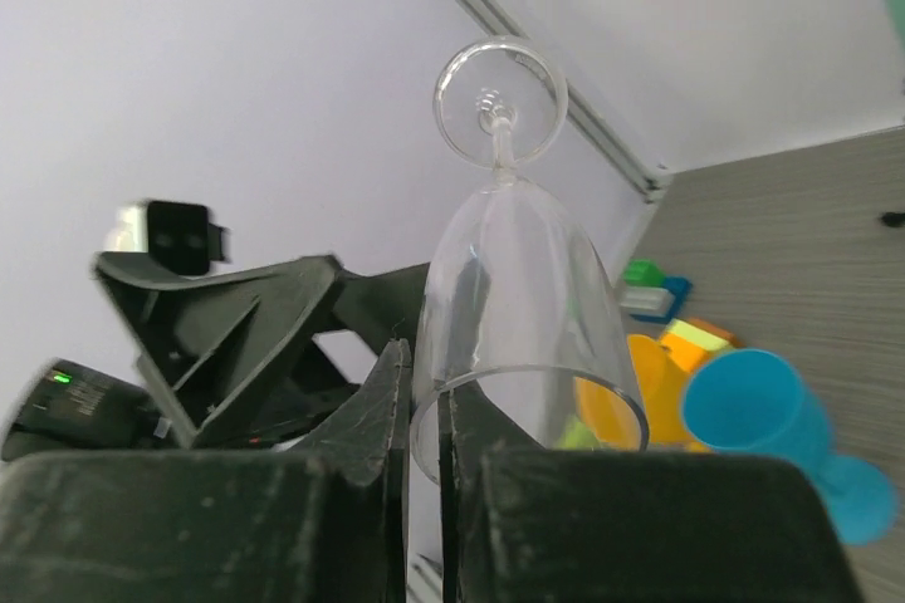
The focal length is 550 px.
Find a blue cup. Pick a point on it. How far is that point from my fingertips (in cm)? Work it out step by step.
Where the fingertips would meet: pixel (426, 364), depth ≈ 14.9 cm
Blue cup: pixel (754, 413), depth ≈ 43.3 cm
Forward = object depth − fingertip depth = 43.3 − 14.9 = 28.4 cm
Right of the fingertips ≈ 25.7 cm
Down from the fingertips ≈ 7.2 cm
Straight-line distance = √(forward² + right² + down²) = √(28.4² + 25.7² + 7.2²) = 39.0 cm
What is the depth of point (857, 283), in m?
0.541
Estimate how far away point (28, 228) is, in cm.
57.3
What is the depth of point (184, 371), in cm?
20.8
